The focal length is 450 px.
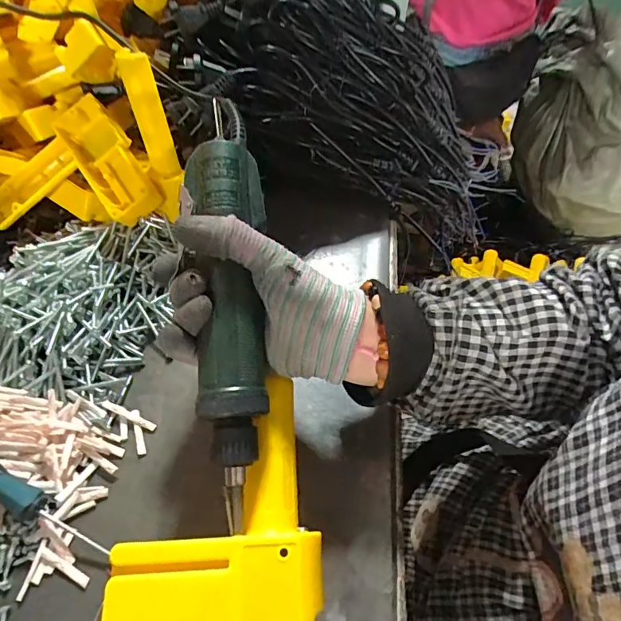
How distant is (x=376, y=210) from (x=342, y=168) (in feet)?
0.198

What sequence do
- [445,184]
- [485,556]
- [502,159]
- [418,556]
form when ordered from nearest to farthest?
1. [485,556]
2. [418,556]
3. [445,184]
4. [502,159]

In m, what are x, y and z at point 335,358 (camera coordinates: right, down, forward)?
(0.015, 0.029, 0.271)

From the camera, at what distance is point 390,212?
19.46 inches

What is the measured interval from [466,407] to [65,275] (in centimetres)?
33.9

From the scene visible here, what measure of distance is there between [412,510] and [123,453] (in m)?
0.303

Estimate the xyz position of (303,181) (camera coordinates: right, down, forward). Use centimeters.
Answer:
(-0.8, -14.4, 49.7)

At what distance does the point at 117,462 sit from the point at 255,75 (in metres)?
0.351

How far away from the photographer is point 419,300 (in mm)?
290

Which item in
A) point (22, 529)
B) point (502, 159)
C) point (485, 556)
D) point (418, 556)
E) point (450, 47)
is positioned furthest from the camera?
point (502, 159)

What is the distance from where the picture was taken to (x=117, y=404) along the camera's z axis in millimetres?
349

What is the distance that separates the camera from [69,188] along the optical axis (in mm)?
425

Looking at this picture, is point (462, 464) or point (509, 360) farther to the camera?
point (462, 464)

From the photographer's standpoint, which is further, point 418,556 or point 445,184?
point 445,184

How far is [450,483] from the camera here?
1.402 ft

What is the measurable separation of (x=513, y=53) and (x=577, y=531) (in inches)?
53.18

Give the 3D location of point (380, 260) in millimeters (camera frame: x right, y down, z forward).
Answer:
(72, -51, 458)

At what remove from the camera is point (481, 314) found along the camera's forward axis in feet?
0.980

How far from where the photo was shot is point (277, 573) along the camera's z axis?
0.771 feet

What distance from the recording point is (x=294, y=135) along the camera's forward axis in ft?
1.503

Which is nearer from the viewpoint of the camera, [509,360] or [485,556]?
[509,360]

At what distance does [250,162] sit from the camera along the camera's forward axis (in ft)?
1.013

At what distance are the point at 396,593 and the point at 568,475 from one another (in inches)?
5.12
